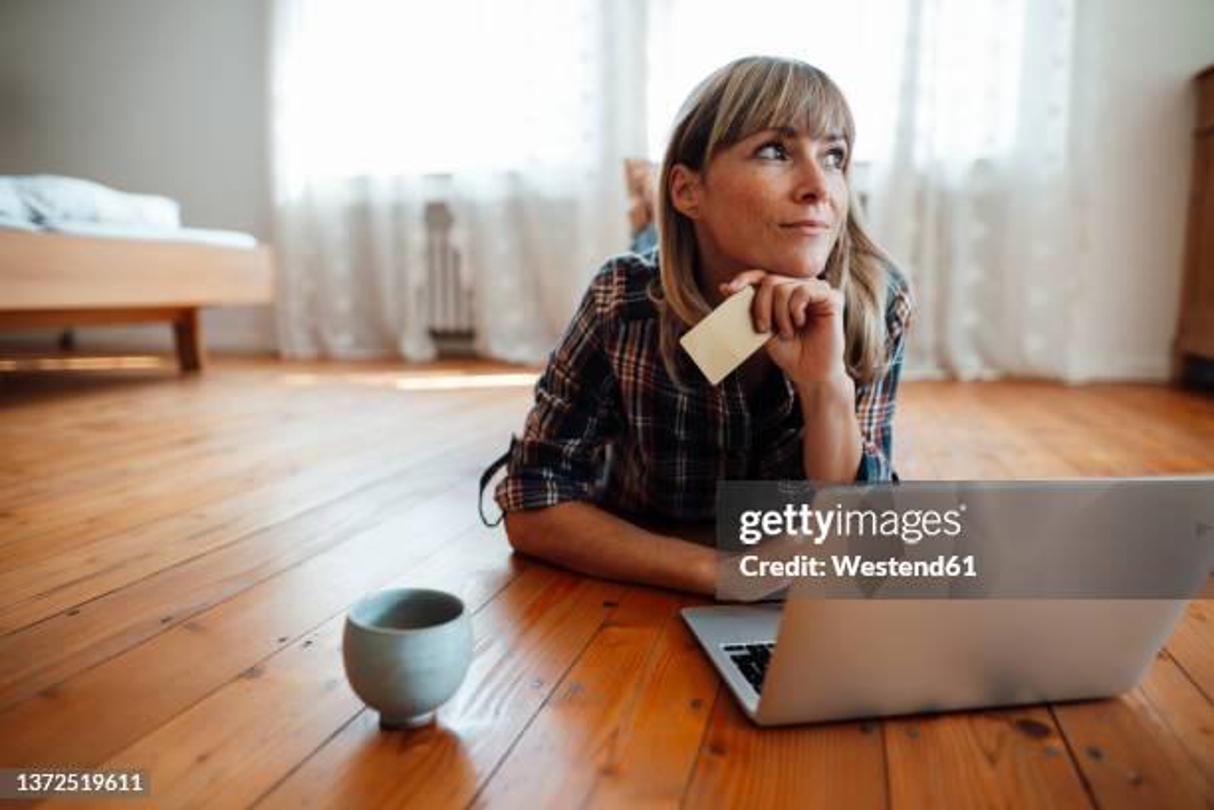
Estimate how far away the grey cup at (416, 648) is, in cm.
62.0
